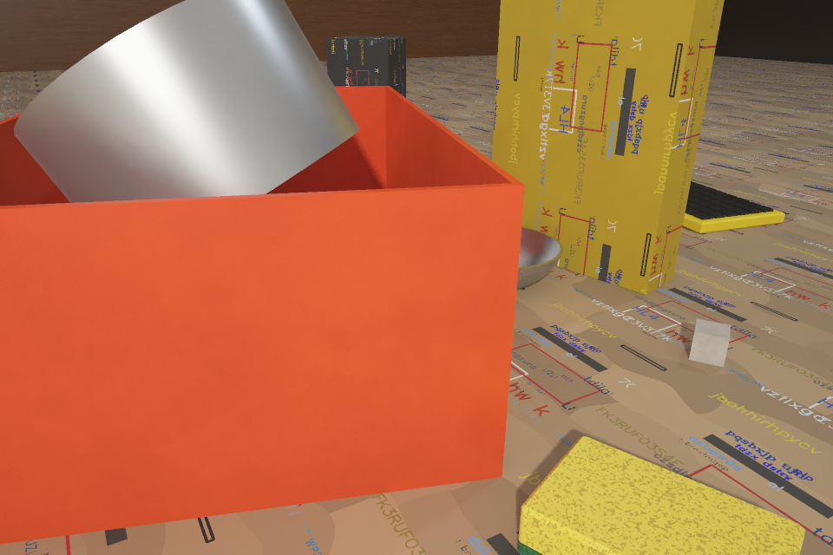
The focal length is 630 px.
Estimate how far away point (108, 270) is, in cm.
26.8
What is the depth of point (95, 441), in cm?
29.8
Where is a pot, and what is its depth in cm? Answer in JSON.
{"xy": [188, 107], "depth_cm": 30.1}
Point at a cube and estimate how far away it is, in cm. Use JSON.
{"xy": [710, 342], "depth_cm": 46.7}
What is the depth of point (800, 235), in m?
0.745
